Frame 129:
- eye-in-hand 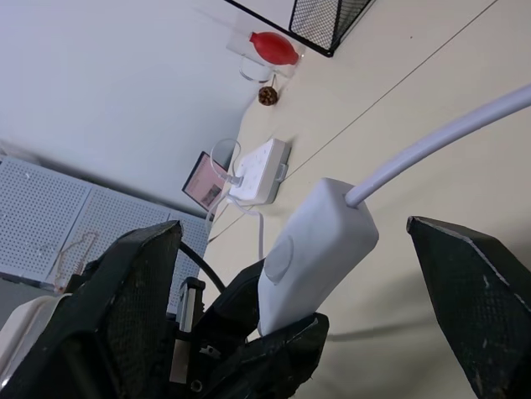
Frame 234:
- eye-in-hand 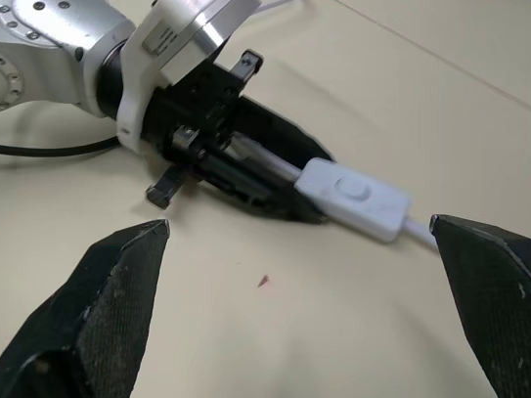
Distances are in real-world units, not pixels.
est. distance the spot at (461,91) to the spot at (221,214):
20.7 centimeters.
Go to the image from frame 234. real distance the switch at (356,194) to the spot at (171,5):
12.1 centimeters.
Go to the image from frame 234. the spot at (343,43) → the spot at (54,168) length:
25.1 centimeters.
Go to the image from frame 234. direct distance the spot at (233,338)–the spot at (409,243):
10.4 centimeters.
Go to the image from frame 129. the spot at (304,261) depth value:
9.3 centimeters.
